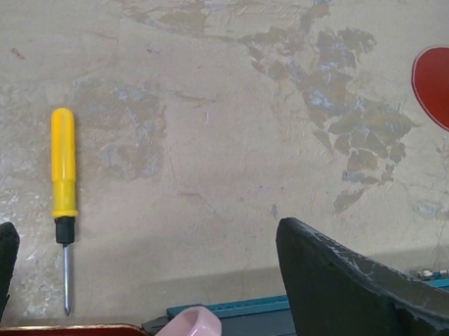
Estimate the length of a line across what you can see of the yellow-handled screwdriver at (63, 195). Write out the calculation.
Real size ~ 14.8 cm
Endpoints: (62, 108), (66, 314)
Size in pixels = sqrt((66 - 62)**2 + (314 - 108)**2) = 206 px
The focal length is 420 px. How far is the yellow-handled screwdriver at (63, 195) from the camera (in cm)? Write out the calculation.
Distance from the camera = focal length * real size / size in pixels = 420 * 14.8 / 206 = 30.2 cm
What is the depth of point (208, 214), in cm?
32.8
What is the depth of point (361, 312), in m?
0.084
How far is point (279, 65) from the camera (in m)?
0.368
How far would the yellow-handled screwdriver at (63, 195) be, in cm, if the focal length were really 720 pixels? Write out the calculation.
Distance from the camera = focal length * real size / size in pixels = 720 * 14.8 / 206 = 51.7 cm
